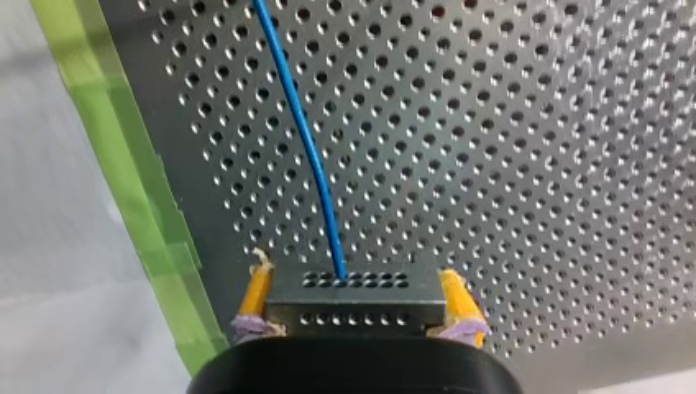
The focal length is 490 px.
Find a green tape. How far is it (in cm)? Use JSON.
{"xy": [71, 18], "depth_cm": 29.0}
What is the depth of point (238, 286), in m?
0.375
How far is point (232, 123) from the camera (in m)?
0.319
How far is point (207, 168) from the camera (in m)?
0.332
